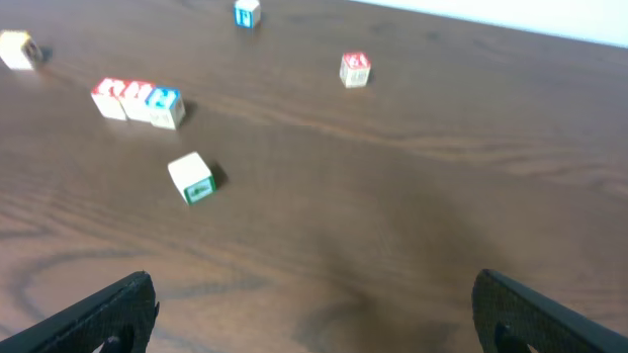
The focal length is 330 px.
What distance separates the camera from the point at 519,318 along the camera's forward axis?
0.240 ft

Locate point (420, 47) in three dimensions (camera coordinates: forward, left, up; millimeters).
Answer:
(514, -166, 203)

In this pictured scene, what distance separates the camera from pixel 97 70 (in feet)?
1.37

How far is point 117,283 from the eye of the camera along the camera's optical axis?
83 mm

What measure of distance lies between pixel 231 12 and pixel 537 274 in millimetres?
543

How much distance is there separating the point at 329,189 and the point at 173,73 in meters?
0.27

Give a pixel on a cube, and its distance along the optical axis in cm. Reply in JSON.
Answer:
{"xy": [108, 99], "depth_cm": 34.9}

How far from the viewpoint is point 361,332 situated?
0.847 ft

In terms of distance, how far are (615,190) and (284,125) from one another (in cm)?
37.9

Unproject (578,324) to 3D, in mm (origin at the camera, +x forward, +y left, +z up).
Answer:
(63, -51, -28)

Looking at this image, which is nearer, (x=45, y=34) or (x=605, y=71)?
(x=45, y=34)

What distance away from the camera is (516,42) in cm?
54.8

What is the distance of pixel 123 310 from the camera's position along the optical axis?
0.268 feet

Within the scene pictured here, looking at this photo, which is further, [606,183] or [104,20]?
[104,20]

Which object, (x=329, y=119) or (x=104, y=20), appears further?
(x=104, y=20)

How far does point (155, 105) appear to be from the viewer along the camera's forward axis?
0.34 meters

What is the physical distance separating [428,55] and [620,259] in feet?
1.13

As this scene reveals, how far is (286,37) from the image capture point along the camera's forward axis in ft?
1.64
